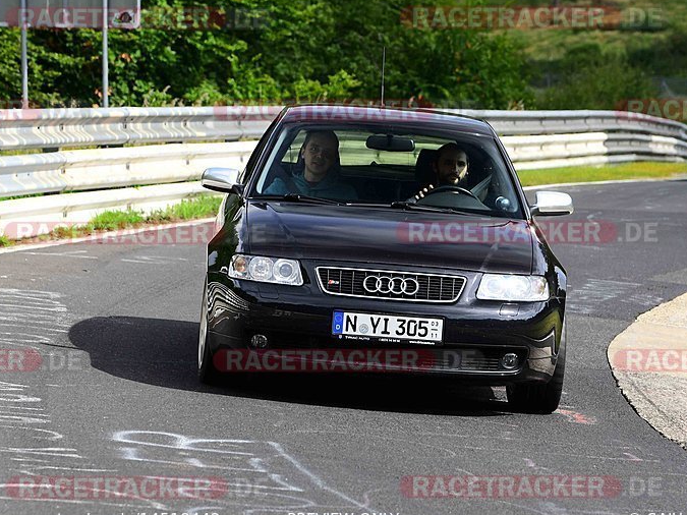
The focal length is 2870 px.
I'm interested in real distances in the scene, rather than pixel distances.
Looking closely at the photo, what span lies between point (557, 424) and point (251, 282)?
1.65 meters

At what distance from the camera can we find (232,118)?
3313 cm

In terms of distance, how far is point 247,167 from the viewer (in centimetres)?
1664

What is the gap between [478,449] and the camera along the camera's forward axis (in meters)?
12.4

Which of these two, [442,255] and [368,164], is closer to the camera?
[442,255]

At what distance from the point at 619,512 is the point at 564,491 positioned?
528 millimetres

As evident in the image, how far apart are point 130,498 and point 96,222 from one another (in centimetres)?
1694

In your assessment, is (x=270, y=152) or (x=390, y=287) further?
(x=270, y=152)

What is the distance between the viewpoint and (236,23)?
63.1 metres

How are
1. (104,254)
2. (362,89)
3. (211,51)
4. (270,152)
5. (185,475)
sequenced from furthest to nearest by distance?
(362,89) > (211,51) > (104,254) > (270,152) > (185,475)

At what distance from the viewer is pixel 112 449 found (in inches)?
450

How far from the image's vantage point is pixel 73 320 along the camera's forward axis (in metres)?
17.7

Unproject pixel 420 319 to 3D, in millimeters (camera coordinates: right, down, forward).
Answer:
(362, 288, 13438)

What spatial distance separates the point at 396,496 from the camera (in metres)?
10.6

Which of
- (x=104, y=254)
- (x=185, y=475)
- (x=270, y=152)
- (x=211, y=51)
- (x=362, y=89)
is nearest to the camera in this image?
(x=185, y=475)

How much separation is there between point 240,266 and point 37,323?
3.70 metres

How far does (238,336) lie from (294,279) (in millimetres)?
383

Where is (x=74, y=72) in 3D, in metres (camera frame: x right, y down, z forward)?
(-5.41, -3.72, 57.78)

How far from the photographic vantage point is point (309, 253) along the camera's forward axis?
44.8 feet

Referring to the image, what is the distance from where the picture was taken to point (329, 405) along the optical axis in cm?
1384

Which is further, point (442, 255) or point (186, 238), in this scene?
point (186, 238)

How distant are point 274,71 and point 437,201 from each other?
2157 inches

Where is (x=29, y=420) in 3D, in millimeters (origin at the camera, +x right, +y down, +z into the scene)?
(-1351, 702, 12336)
